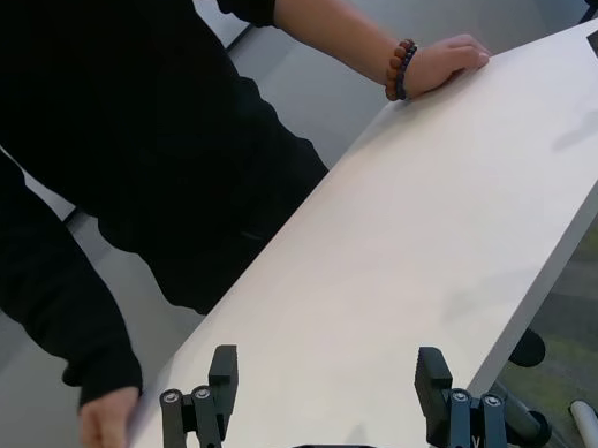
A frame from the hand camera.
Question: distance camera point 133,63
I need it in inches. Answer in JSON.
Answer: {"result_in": 23.3}

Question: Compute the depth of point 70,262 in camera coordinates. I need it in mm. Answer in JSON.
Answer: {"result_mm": 561}

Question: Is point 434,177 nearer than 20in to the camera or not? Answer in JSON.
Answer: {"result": true}

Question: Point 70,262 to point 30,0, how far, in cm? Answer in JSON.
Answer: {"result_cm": 30.1}

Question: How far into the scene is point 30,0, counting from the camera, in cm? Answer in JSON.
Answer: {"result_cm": 51.2}

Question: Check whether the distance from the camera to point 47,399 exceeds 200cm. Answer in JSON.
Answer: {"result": false}

